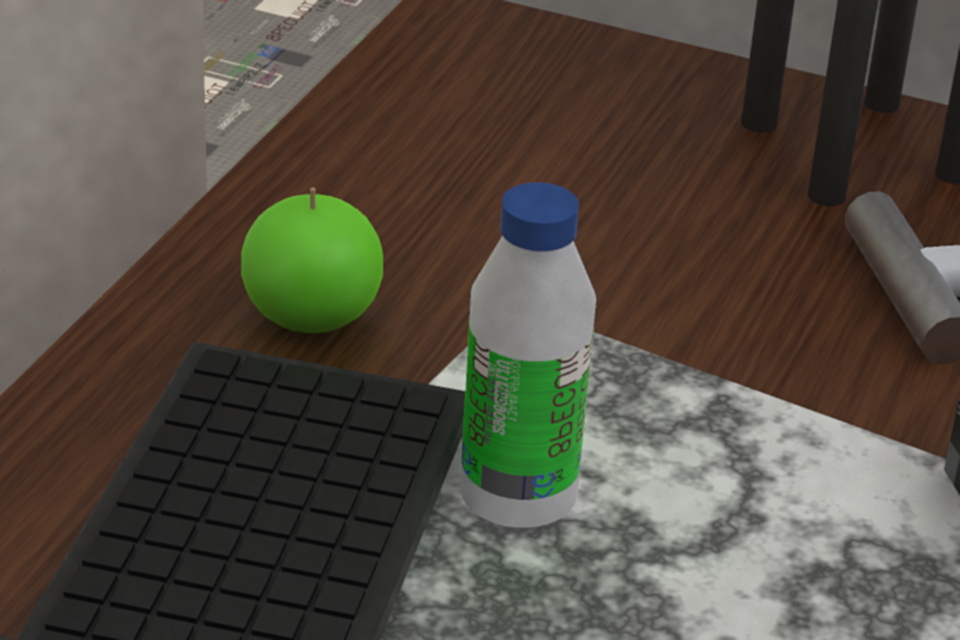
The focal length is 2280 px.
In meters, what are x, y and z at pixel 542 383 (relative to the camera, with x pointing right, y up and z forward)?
(0.025, -0.025, 0.908)

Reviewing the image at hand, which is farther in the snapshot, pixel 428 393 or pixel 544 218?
pixel 428 393

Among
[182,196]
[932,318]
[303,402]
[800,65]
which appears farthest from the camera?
[182,196]

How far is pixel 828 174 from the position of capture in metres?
1.16

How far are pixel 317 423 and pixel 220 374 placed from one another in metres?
0.05

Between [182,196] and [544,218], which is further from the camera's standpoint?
[182,196]

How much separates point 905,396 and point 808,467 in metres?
0.07

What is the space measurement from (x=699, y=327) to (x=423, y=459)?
18.1 cm

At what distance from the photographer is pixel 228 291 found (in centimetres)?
108.3

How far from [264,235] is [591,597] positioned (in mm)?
235

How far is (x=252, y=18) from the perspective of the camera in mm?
2893

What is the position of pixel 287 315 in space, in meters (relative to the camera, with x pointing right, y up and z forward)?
(-0.087, 0.002, 1.032)

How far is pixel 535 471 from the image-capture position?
93.4cm

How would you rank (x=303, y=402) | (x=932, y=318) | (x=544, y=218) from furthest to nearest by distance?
(x=932, y=318), (x=303, y=402), (x=544, y=218)

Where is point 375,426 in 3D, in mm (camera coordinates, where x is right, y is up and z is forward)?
(-45, -46, 975)

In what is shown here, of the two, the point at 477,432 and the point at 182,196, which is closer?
the point at 477,432

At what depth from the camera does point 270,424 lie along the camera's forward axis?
3.189 feet

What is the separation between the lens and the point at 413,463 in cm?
95.5

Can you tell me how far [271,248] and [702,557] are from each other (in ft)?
0.79

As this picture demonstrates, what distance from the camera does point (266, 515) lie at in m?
0.92

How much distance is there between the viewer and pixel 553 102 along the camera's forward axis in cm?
124.8

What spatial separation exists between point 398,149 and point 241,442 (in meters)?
0.28

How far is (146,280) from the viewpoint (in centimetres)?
108.7
